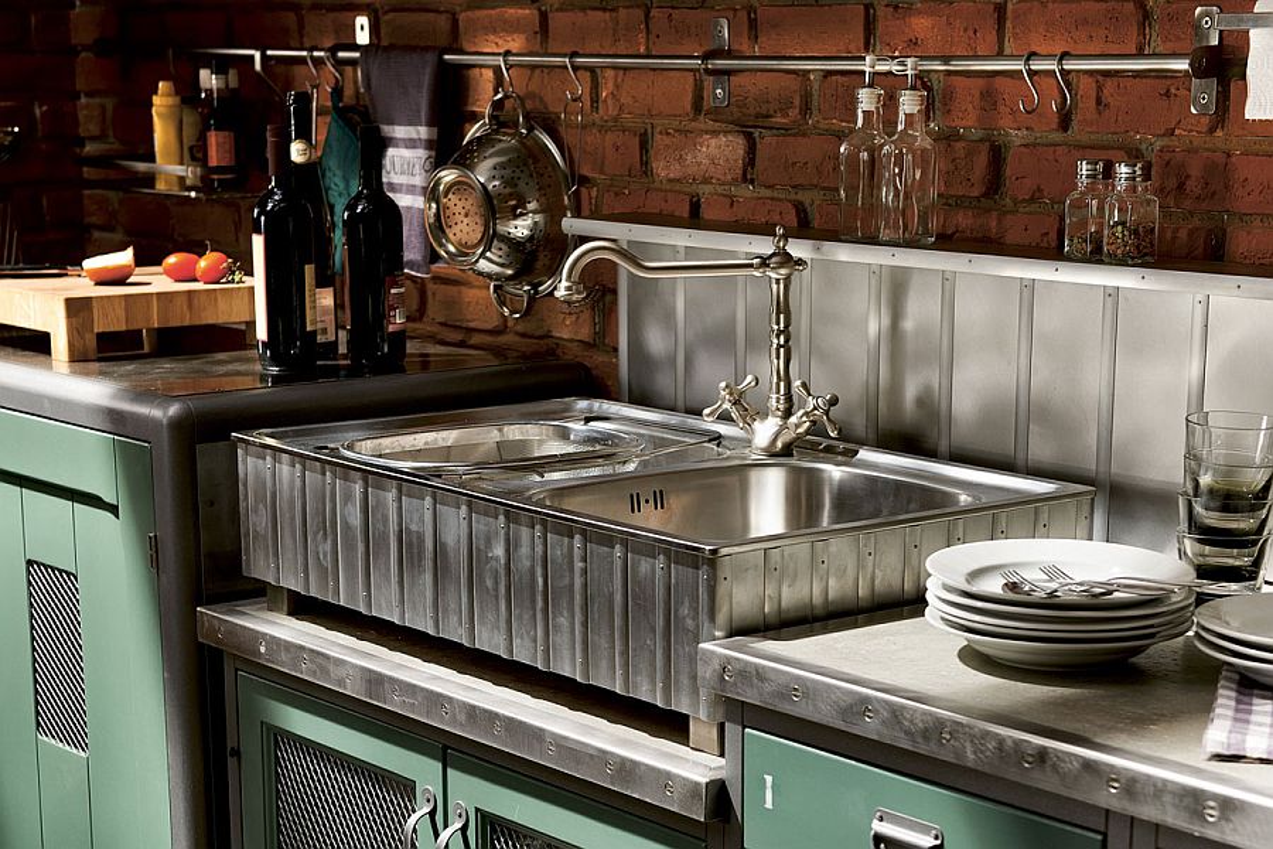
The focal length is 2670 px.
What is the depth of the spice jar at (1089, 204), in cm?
316.6
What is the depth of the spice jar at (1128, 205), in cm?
307.5
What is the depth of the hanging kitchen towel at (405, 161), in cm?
458.4
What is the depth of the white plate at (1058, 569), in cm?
269.7
